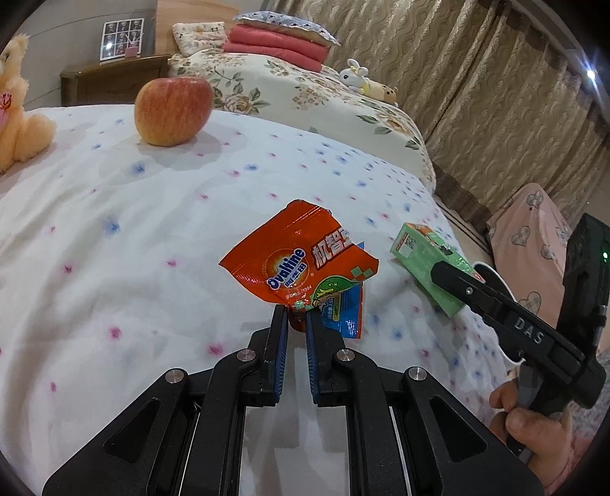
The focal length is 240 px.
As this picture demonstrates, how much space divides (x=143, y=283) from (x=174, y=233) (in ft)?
0.141

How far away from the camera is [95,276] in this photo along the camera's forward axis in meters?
0.105

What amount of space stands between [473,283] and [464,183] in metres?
2.106

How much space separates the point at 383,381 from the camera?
0.066 metres

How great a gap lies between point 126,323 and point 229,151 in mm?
203

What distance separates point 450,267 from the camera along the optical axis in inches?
5.74

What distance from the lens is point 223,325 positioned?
12.0cm

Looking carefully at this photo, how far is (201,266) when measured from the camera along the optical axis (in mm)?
138

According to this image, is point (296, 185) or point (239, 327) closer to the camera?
point (239, 327)

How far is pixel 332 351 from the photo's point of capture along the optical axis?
3.18 inches

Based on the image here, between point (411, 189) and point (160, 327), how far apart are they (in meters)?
0.374

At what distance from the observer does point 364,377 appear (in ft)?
0.208

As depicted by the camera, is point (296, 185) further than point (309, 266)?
Yes

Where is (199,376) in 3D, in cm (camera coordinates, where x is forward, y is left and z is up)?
(6.9, 3.3, -4.4)

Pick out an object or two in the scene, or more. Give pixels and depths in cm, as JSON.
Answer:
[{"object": "red apple", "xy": [174, 111], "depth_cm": 17.3}, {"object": "orange Ovaltine wrapper", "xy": [299, 257], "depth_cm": 10.7}, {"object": "blue wrapper", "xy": [345, 314], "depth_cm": 12.1}, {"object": "spotted sheet", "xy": [114, 228], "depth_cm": 13.0}]

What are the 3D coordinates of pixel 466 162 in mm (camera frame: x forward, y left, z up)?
(1496, -1461, 749)

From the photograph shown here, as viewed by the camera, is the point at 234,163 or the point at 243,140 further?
the point at 243,140

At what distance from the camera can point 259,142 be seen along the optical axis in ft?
0.886
